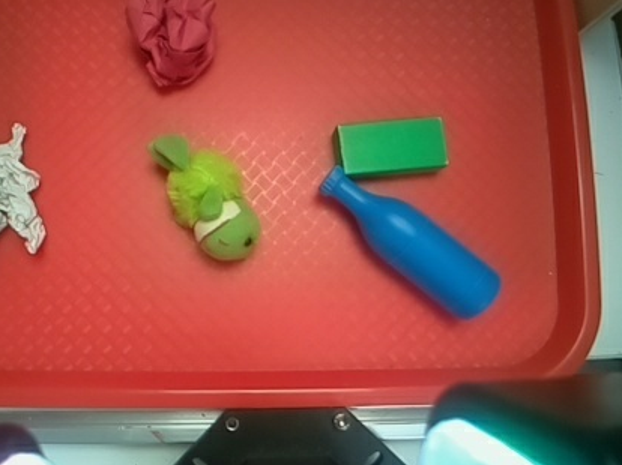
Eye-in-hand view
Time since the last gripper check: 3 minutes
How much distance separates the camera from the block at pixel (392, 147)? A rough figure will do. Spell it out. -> Twenty-nine centimetres.
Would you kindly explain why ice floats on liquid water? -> Ice floats because water expands as it freezes, making ice less dense than liquid water.
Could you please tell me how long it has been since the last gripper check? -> 3 minutes
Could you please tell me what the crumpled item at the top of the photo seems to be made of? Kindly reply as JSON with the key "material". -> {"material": "paper"}
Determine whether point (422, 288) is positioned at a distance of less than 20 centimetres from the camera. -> Nope.
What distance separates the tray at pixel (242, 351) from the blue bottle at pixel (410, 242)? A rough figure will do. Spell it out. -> Eleven centimetres.
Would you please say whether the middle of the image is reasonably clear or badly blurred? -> Reasonably clear
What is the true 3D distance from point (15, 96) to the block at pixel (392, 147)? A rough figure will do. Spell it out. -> Twenty-two centimetres.
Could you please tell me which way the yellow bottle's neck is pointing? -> The bottle is actually blue, and its neck points toward the upper left.
